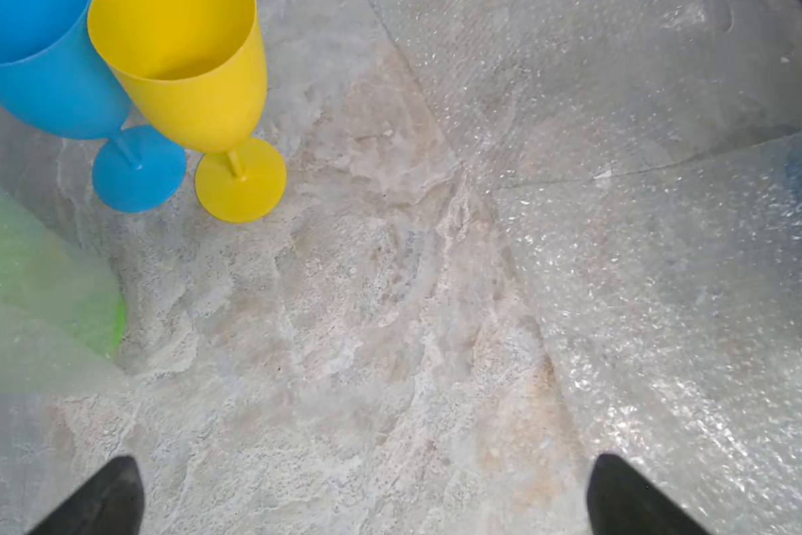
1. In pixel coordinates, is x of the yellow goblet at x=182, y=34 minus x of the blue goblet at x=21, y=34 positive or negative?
positive
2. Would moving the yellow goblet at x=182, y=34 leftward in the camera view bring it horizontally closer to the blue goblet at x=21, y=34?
yes
